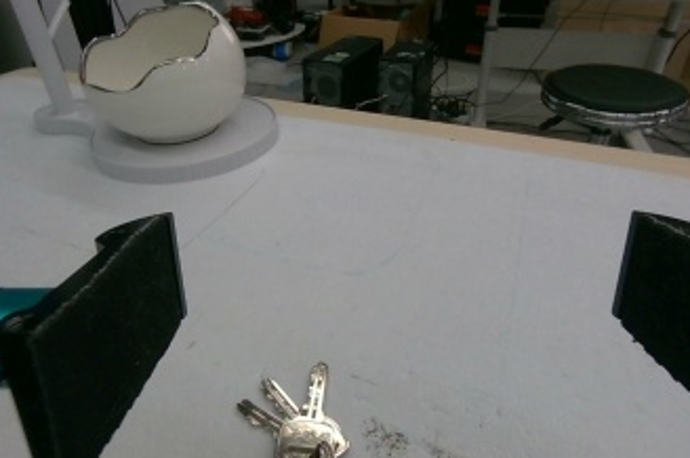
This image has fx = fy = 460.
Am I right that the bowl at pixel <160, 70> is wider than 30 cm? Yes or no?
no
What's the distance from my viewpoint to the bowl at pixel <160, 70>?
33.3 cm
